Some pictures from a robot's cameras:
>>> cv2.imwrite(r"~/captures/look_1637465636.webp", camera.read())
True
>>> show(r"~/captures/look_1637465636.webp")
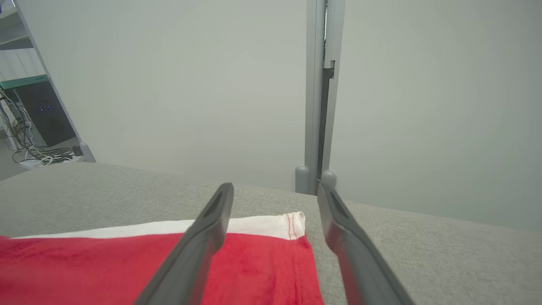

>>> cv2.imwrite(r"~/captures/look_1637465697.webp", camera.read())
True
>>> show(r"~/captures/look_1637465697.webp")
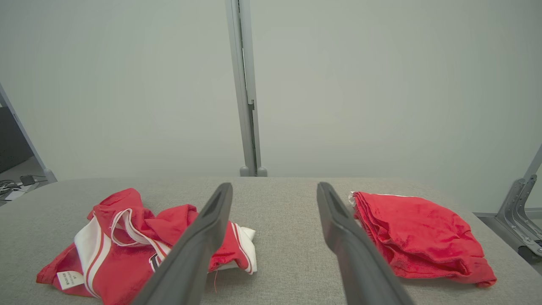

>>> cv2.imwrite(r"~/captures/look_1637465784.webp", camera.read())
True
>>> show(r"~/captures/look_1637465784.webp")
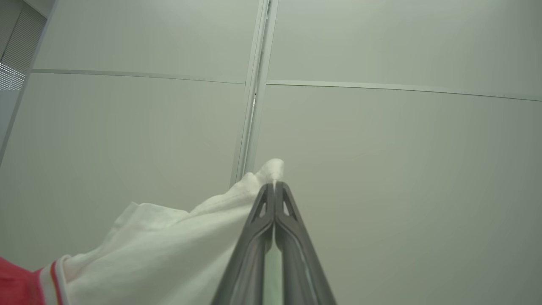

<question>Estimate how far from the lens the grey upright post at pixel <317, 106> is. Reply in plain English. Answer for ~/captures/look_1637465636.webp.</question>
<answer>0.503 m.</answer>
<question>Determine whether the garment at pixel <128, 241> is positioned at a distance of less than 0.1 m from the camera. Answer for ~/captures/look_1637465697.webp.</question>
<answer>No</answer>
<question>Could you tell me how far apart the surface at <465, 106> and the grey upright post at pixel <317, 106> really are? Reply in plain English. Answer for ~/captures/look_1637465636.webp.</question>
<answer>I'd say 0.286 m.</answer>
